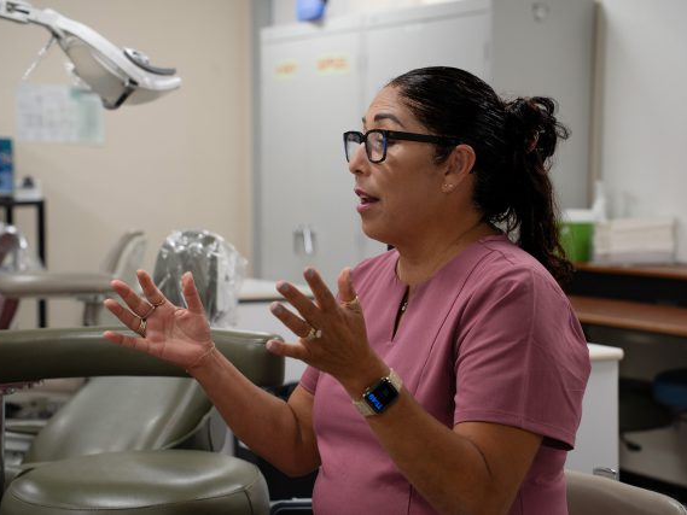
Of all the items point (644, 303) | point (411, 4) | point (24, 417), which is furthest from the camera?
point (411, 4)

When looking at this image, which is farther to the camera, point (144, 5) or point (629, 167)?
point (144, 5)

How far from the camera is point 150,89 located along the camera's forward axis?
2112mm

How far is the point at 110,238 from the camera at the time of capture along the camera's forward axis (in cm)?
548

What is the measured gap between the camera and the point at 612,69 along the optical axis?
4.22m

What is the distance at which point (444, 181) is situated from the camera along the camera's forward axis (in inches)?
49.4

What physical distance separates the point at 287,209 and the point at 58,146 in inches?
49.3

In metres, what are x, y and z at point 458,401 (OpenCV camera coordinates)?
(0.13, 0.16, 1.11)

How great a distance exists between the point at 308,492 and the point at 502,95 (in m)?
1.27

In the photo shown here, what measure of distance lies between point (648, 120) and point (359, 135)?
10.0 feet

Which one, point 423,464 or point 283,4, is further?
point 283,4

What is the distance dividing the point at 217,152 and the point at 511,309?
4.85 m

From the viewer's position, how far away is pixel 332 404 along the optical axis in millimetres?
1289

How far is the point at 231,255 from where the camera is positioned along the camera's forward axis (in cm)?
218

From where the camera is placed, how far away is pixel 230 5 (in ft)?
19.1

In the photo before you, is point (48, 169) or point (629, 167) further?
point (48, 169)

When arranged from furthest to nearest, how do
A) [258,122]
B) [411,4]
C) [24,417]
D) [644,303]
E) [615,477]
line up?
[258,122] → [411,4] → [644,303] → [24,417] → [615,477]

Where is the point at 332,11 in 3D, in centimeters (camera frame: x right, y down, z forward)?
(-6, -131, 534)

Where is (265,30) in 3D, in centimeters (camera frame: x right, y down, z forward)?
(-40, -117, 519)

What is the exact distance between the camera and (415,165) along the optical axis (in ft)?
4.07

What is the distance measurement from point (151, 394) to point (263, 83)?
3.43 m

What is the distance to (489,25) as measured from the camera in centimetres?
393

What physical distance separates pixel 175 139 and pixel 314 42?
117 centimetres
